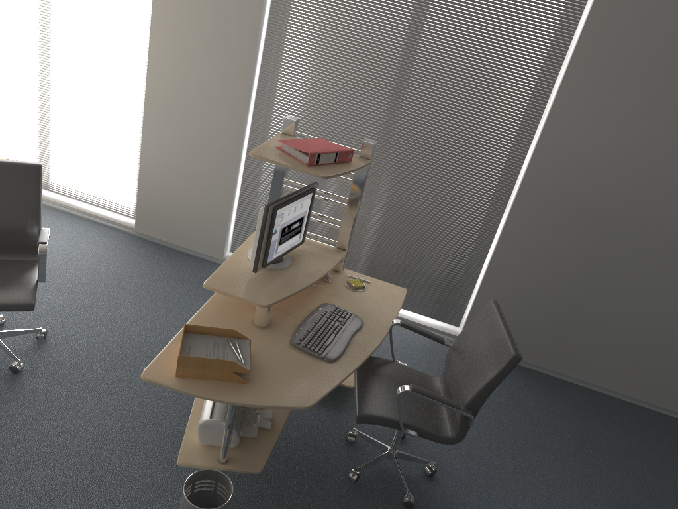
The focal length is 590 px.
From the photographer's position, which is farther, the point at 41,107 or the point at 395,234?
the point at 41,107

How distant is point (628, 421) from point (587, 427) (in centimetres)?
41

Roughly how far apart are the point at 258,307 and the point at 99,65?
2.71 m

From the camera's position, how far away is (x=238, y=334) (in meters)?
2.69

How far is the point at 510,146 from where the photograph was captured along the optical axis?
13.0 ft

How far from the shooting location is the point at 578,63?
3.61m

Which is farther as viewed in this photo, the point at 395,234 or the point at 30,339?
the point at 395,234

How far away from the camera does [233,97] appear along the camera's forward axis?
423cm

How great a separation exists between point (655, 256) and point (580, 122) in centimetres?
106

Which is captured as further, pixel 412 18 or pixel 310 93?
pixel 310 93

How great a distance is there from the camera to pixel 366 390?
2990 millimetres

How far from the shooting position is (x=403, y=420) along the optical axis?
287cm

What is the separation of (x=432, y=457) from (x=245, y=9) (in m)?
3.11

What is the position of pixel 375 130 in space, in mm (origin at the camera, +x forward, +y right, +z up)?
(4152, 255, 873)

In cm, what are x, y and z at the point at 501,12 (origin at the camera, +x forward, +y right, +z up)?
(366, 101, 151)

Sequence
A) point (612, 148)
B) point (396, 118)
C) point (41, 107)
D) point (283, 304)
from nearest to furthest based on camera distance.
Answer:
1. point (283, 304)
2. point (612, 148)
3. point (396, 118)
4. point (41, 107)

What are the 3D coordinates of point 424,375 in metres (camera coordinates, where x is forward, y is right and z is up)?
(3.28, 0.48, -0.68)

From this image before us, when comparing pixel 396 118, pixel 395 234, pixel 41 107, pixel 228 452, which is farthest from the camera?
pixel 41 107

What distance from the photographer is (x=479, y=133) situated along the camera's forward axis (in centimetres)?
399

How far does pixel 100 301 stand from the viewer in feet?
13.2

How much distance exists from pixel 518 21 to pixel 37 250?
3.21m

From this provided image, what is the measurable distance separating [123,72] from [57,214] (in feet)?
4.33

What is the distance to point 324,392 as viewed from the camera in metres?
2.62
